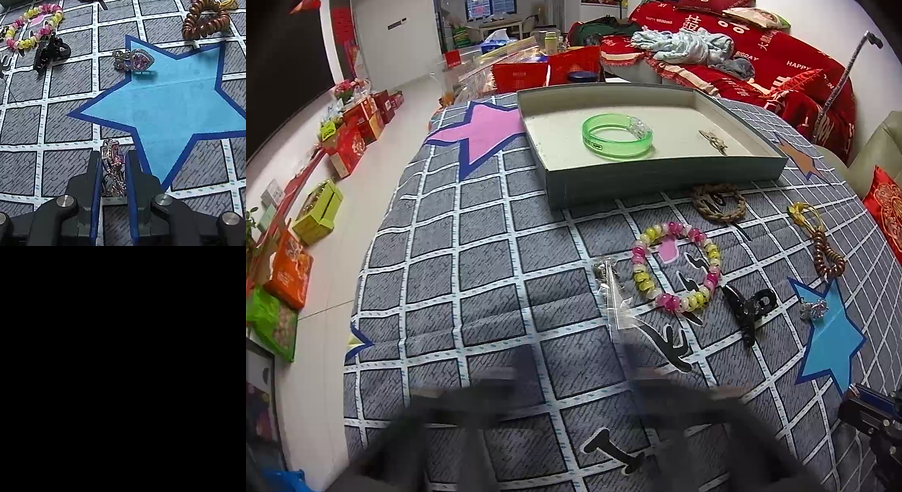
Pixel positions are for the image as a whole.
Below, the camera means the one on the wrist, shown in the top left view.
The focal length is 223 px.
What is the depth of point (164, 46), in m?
0.180
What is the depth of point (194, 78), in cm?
15.9
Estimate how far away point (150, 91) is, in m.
0.162
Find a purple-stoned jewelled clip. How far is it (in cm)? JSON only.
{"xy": [112, 155], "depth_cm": 13.4}
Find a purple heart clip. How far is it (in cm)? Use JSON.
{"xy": [136, 61], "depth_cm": 16.5}
